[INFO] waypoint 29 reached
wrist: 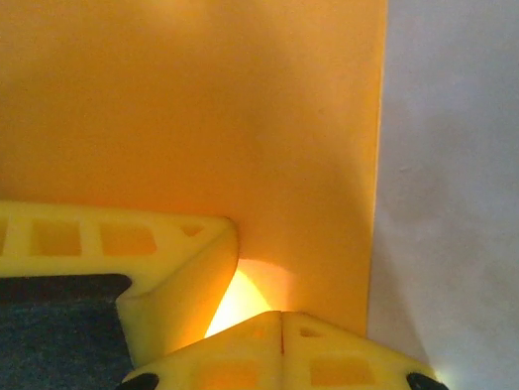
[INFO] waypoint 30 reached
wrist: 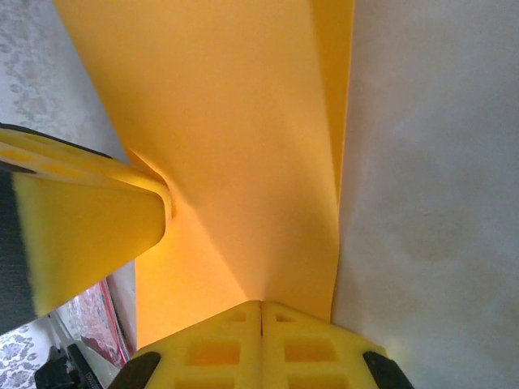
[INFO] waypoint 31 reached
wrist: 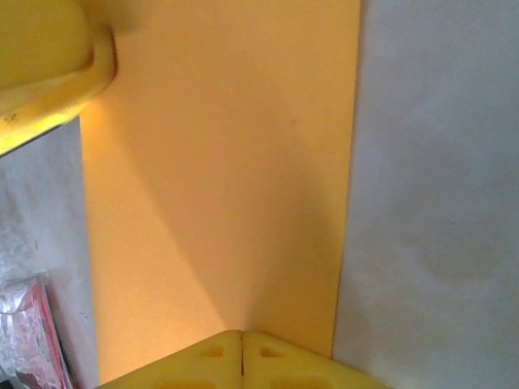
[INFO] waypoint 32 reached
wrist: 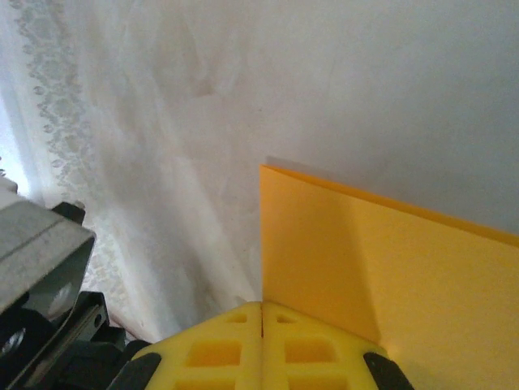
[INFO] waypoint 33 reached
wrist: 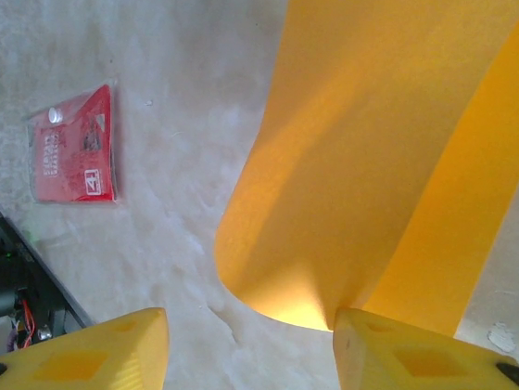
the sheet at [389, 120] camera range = 4 in.
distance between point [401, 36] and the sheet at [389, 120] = 1 in.
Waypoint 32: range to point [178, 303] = 6 in.
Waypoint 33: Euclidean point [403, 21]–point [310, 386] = 5 in.
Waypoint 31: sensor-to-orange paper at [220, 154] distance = 3 in.
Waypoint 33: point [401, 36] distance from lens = 4 in.
